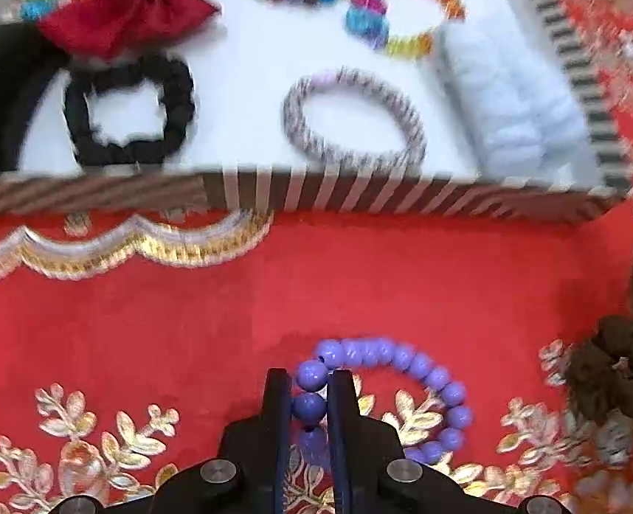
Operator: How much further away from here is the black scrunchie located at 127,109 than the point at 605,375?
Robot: 29mm
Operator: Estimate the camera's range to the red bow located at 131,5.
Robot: 180mm
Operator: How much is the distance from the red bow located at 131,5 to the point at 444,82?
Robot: 157mm
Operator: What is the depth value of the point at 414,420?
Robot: 161mm
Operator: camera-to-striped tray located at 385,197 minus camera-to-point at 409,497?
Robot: 95mm
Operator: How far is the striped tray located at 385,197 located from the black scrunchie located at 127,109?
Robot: 120mm
